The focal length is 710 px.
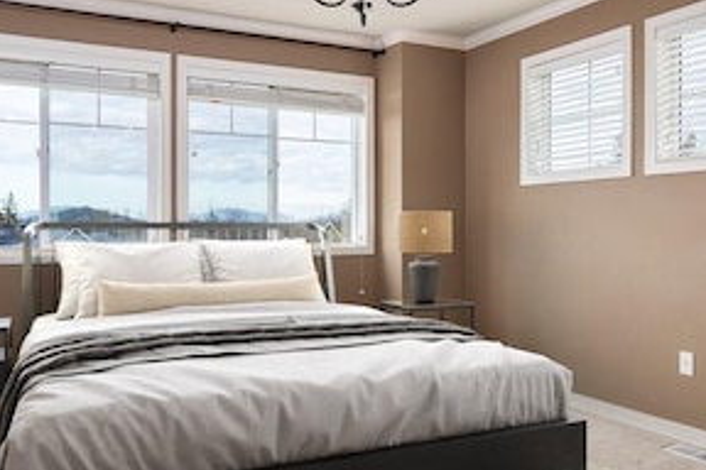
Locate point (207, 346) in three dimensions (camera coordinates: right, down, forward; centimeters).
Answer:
(-54, 41, 262)

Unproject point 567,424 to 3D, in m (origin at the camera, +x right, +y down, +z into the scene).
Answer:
(0.81, 0.72, 2.72)

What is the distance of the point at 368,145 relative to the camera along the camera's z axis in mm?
5300

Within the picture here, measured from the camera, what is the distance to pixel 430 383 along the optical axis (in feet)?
8.11

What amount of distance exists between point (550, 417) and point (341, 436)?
0.90 m

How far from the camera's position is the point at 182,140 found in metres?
4.61

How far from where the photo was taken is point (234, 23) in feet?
15.6

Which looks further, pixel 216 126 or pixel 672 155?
pixel 216 126

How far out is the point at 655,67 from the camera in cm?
397

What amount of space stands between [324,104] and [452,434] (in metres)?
3.17

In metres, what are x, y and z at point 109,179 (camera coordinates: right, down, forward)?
(-1.53, -0.34, 4.46)

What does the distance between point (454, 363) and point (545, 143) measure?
2563 mm

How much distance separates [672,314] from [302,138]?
267 cm

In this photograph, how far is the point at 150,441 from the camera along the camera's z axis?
201cm

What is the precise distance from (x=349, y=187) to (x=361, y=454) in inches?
126

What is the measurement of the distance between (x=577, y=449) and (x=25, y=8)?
3.84 metres

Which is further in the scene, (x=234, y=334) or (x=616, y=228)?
(x=616, y=228)

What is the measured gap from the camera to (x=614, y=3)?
13.9 ft

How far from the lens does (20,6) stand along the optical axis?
4.21 metres

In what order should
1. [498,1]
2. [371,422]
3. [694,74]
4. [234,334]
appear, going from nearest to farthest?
[371,422]
[234,334]
[694,74]
[498,1]

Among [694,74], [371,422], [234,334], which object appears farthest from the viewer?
[694,74]

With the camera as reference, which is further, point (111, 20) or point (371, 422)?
point (111, 20)

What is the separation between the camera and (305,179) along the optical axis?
202 inches
